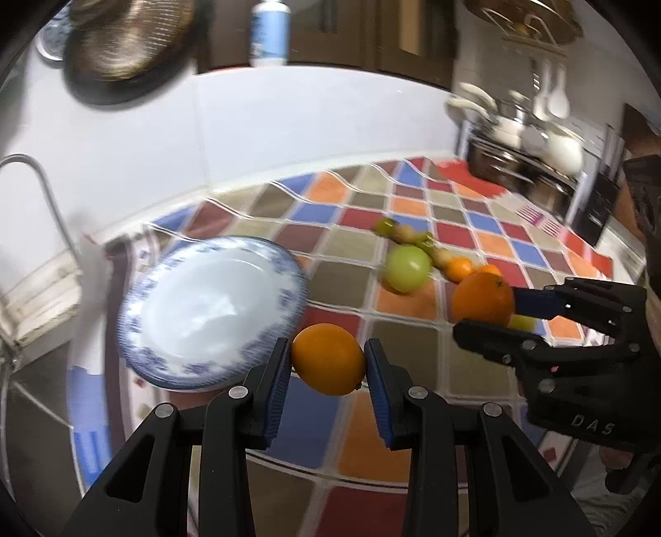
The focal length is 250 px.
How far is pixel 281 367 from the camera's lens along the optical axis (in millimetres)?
100

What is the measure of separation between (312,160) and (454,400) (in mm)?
440

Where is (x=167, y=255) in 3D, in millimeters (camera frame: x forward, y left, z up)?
(320, 236, 38)

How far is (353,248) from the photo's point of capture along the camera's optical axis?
324mm

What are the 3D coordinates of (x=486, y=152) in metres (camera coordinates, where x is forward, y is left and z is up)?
(0.549, -0.451, 0.364)

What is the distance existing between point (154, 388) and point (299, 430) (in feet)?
0.437

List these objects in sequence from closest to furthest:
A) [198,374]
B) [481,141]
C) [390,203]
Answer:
[198,374], [390,203], [481,141]

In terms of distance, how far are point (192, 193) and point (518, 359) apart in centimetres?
43.7

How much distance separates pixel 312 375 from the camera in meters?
0.108

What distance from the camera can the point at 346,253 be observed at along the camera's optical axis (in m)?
0.315

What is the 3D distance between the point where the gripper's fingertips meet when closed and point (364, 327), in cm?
10.4

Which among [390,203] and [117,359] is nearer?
[117,359]

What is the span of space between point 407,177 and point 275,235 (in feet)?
1.162

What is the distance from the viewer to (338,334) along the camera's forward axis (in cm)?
11.4

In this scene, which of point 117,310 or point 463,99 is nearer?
point 117,310

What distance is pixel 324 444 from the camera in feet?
0.493

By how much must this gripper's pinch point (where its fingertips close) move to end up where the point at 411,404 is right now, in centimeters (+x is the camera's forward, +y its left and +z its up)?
(-5.5, -2.9, -0.7)

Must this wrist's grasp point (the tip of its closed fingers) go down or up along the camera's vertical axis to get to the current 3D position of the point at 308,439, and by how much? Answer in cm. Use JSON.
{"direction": "down", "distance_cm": 7.6}

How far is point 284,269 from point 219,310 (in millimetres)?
83

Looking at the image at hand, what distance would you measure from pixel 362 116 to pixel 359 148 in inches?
2.83

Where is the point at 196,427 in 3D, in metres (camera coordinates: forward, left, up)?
(0.065, 0.043, -0.048)

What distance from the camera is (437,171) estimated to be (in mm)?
561

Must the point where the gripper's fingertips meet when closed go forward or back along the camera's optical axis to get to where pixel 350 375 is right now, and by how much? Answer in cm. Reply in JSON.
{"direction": "back", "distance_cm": 2.3}

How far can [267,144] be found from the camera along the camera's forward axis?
0.372 m

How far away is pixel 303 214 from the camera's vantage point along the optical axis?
394 millimetres

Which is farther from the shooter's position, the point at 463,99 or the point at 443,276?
the point at 463,99

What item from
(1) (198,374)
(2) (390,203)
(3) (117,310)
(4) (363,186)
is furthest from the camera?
(4) (363,186)
